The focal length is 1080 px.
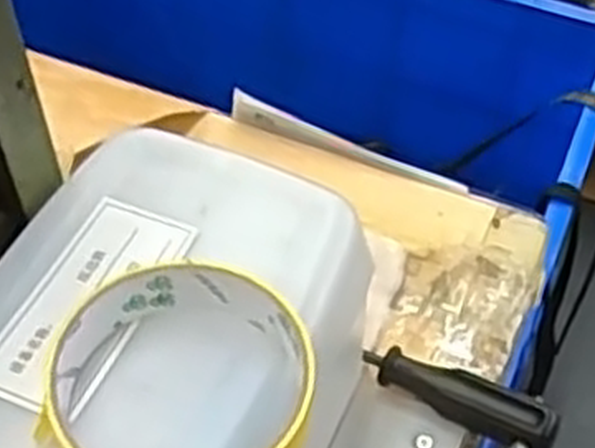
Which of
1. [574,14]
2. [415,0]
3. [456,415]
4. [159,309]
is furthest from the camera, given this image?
[415,0]

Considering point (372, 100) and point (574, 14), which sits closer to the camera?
point (574, 14)

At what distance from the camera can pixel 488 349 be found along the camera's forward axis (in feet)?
1.788

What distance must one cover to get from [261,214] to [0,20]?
0.112 meters

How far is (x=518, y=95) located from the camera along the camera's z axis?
1.305 m

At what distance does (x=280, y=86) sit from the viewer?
1516 millimetres

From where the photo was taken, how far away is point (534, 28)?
1.262m

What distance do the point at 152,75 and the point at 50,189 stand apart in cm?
114.5

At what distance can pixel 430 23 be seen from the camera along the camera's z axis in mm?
1356

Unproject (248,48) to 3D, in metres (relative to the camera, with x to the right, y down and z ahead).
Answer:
(-0.066, -0.240, 1.498)

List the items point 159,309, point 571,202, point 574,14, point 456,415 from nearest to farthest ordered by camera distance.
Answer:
point 159,309, point 456,415, point 571,202, point 574,14

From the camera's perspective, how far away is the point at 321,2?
142.8cm

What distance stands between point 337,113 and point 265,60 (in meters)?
0.124

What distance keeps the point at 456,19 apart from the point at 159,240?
0.995 m

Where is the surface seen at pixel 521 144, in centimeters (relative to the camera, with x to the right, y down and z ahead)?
(27.2, -9.7, 129.5)

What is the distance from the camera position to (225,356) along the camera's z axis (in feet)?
1.214

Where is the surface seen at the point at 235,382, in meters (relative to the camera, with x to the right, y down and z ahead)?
(-0.021, 0.054, 0.367)

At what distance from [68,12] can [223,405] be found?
1218 mm

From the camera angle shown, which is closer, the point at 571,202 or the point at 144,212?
the point at 144,212

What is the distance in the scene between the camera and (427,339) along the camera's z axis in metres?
0.548

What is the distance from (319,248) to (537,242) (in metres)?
0.218

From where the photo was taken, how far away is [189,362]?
1.215ft

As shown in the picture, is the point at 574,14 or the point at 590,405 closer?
the point at 574,14
